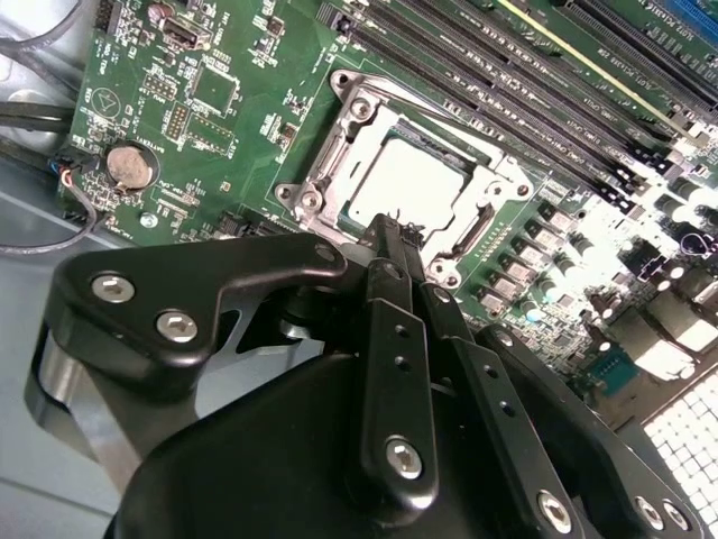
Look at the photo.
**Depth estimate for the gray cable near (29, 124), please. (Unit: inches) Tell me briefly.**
Seen from the camera, the gray cable near (29, 124) lies at a depth of 8 inches.

